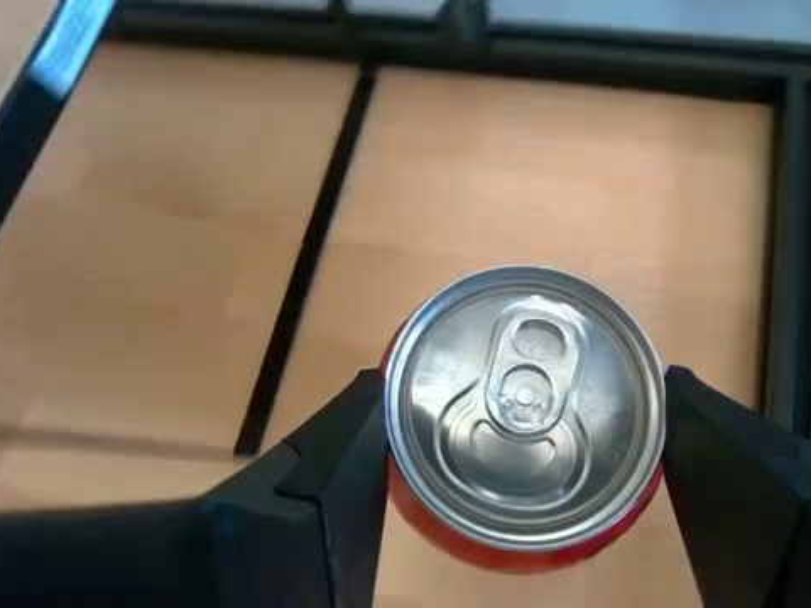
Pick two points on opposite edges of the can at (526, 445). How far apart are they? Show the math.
Physical size ≈ 5.3 cm
Edges: (518, 266), (532, 570)
Size in pixels = √((532 - 518)² + (570 - 266)²) = 304 px
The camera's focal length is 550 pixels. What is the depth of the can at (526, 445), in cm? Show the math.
Depth = focal length × physical size / size in pixels = 550 × 5.3 / 304 = 9.6 cm
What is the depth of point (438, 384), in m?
0.098
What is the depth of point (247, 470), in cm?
6.7
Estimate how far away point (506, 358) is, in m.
0.099
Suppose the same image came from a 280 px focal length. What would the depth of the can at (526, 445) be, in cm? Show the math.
Depth = focal length × physical size / size in pixels = 280 × 5.3 / 304 = 4.9 cm
